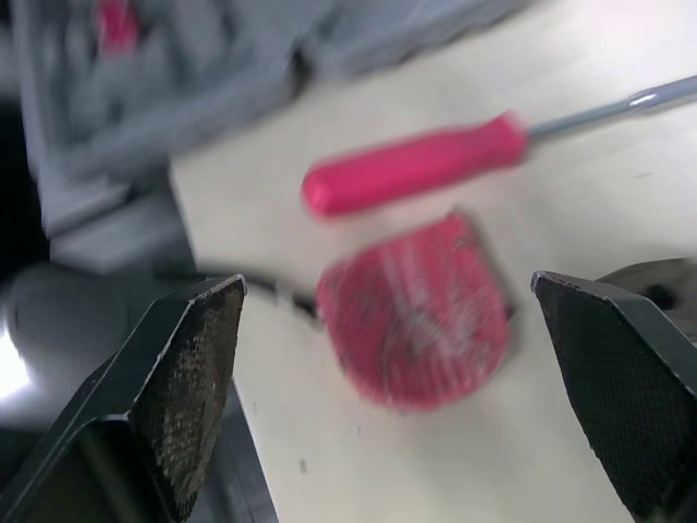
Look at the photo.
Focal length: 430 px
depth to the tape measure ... 13.1 centimeters
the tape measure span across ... 5.5 centimeters
